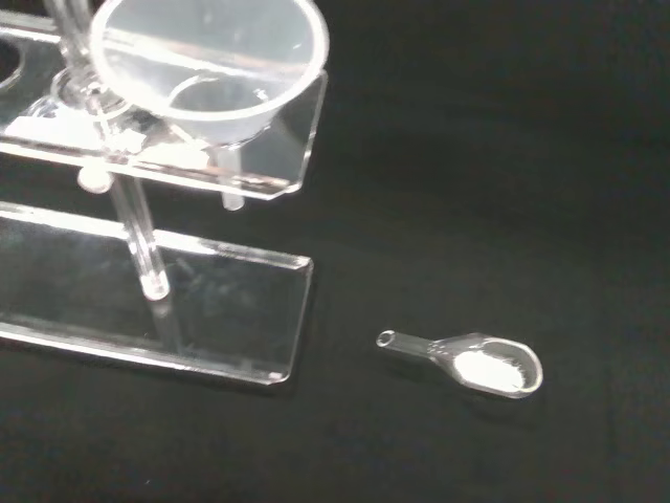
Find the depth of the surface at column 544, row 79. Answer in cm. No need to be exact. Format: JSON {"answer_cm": 60}
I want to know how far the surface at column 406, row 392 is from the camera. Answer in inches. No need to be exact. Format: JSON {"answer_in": 16}
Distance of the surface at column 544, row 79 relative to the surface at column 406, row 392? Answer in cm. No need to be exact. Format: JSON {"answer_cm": 35}
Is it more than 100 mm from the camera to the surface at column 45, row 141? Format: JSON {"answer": true}
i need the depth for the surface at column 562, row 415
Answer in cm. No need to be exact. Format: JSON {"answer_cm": 42}
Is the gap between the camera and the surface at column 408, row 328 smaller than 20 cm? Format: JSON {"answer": false}
